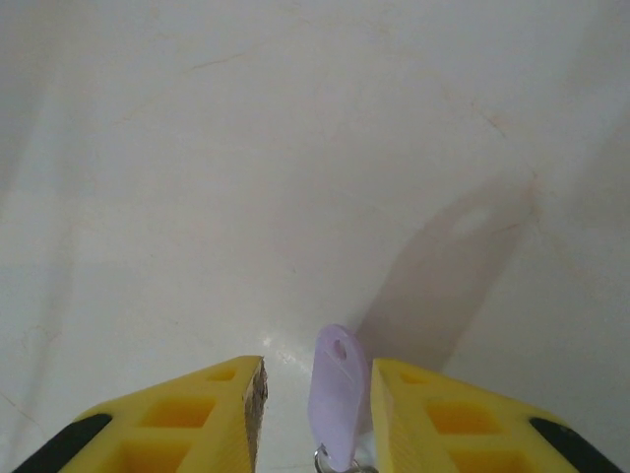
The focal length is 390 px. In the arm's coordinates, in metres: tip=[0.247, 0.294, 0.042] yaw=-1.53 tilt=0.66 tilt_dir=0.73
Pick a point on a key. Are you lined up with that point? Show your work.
Key: pixel (336, 394)
Where the gripper would land if lowered straight down: (352, 352)
Gap right in the picture ≈ -0.006 m
Gap up in the picture ≈ -0.014 m
Picture right, in the arm's axes = (cos(yaw), sin(yaw)) = (cos(-1.53), sin(-1.53)) = (0.041, -0.999)
Picture up, in the arm's axes = (-sin(yaw), cos(yaw)) = (0.999, 0.041)
Move = gap right × picture right + gap up × picture up = -0.006 × (0.041, -0.999) + (-0.014) × (0.999, 0.041) = (-0.014, 0.005) m
Goal = tip + move = (0.247, 0.294) + (-0.014, 0.005) = (0.233, 0.299) m
Length of the move = √((-0.014)² + 0.005²) = 0.015 m
Lined up (within 0.02 m)? 0.015 < 0.02, so yes
